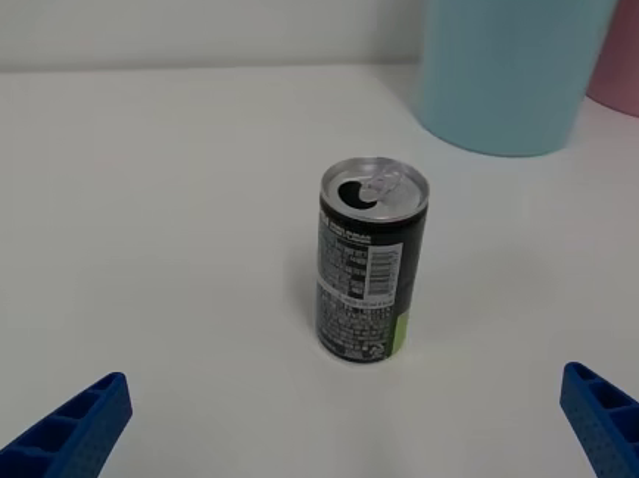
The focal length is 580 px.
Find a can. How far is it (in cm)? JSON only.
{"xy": [371, 227], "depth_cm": 26.0}
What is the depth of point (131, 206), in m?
0.427
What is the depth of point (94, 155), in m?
0.480
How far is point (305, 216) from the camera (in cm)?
42.5
